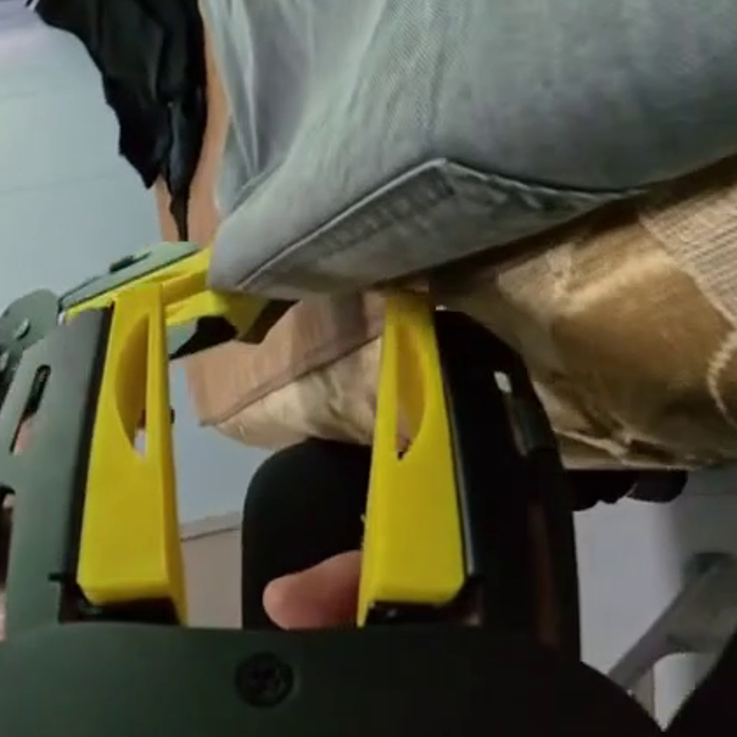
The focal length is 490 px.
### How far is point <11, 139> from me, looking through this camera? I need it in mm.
1564

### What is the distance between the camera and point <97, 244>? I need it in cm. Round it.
169

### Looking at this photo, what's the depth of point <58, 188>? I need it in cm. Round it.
164

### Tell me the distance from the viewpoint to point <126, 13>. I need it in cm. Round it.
56

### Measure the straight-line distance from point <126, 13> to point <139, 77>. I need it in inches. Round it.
4

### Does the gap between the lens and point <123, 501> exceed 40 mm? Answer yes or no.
yes

